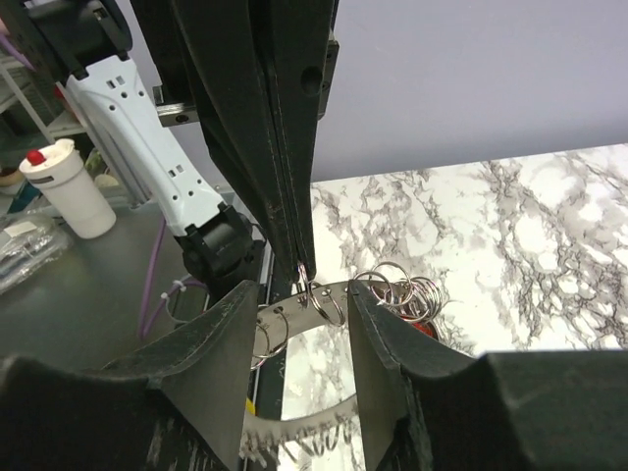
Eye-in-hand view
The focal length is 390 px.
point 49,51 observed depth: 356 mm
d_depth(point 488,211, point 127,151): 176 mm
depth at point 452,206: 623 mm
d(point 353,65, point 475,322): 430 mm
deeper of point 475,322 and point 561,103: Point 561,103
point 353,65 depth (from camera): 617 mm
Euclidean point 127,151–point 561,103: 687 mm
